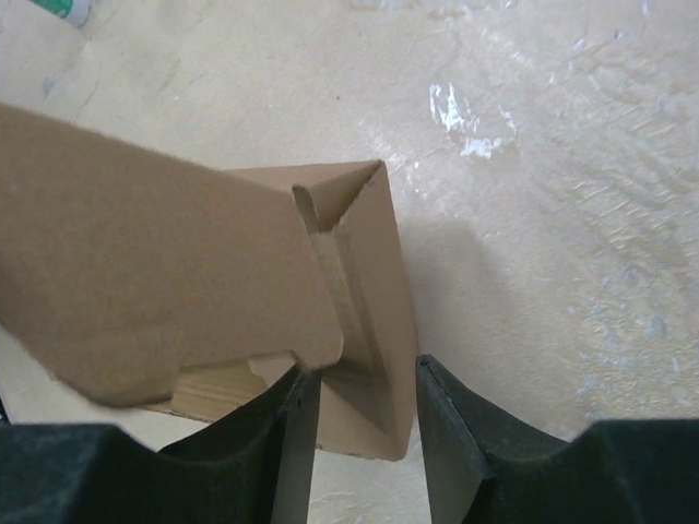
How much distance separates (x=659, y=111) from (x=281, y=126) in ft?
0.580

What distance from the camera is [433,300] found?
0.673 ft

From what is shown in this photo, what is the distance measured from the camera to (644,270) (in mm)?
167

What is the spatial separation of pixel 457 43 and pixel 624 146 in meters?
0.088

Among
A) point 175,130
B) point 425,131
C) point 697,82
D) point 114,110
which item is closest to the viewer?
point 697,82

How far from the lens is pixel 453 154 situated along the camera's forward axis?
0.208 m

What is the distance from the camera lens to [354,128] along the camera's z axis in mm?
235

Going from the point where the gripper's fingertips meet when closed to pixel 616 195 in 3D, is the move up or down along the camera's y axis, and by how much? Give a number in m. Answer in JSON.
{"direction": "up", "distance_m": 0.053}

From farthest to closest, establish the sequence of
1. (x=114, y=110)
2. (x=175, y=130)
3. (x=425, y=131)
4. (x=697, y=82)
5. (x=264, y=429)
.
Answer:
(x=114, y=110) → (x=175, y=130) → (x=425, y=131) → (x=697, y=82) → (x=264, y=429)

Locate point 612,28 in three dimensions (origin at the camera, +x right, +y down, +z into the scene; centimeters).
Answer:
(10.4, -9.3, 18.2)

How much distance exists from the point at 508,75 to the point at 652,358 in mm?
127

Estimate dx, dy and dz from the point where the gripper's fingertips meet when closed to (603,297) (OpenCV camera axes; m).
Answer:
(0.089, -0.015, 0.025)

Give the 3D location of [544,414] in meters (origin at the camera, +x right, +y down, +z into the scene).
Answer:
(0.075, 0.059, 0.178)

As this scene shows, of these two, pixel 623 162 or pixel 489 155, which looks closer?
pixel 623 162

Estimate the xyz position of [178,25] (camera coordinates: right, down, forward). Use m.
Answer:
(-0.109, -0.152, 0.310)

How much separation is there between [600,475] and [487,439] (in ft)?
0.147

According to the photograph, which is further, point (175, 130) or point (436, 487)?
point (175, 130)

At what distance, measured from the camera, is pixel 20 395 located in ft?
1.137

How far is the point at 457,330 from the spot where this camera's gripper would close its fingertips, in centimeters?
6.4

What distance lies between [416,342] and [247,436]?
128 mm

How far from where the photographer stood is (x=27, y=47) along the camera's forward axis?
40.0cm

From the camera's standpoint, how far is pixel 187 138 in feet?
0.962

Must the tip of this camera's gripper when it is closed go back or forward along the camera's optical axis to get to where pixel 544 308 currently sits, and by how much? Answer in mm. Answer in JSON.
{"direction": "forward", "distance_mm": 35}

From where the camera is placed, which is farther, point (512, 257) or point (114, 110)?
point (114, 110)

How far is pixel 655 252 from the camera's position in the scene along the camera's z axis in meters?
0.166

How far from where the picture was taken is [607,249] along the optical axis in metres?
0.174

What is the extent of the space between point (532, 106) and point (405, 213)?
0.229ft
